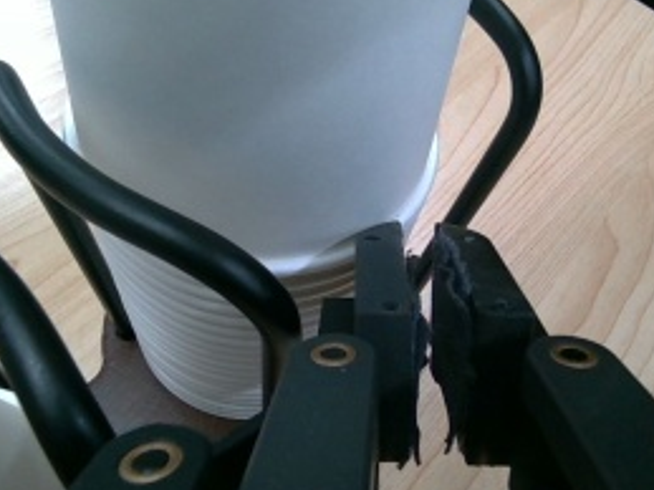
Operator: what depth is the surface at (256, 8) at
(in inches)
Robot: The camera is 2.7 inches from the surface at (256, 8).
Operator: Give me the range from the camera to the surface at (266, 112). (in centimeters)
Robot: It's about 7.9 centimeters away.
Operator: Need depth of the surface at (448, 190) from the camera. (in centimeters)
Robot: 25.5 centimeters, roughly.
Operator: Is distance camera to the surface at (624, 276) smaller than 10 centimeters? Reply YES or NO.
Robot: NO.
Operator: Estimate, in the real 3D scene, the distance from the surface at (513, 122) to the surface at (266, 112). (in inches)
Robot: Somewhere around 2.5 inches.
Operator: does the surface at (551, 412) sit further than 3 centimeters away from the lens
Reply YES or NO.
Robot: YES.
